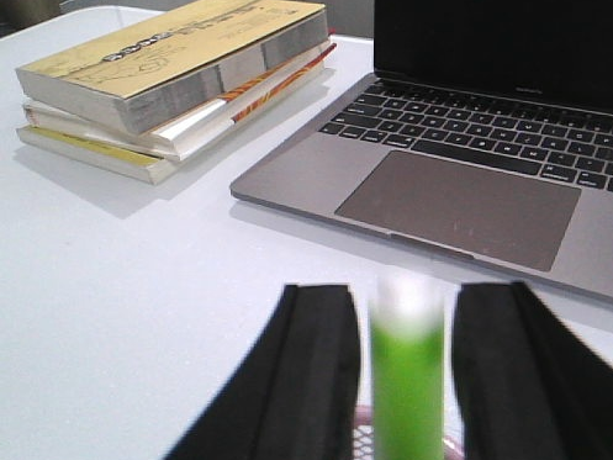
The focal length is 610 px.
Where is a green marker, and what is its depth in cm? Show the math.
Position in the image: (407, 312)
Edges: (373, 373), (442, 373)
Span in pixels = 442 − 373 = 69 px
Actual span ≈ 1.3 cm
Depth = focal length × actual span ÷ span in pixels = 610 × 1.3 ÷ 69 = 11.5 cm
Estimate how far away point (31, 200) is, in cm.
43.1
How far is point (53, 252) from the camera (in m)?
0.381
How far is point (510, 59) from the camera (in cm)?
50.4
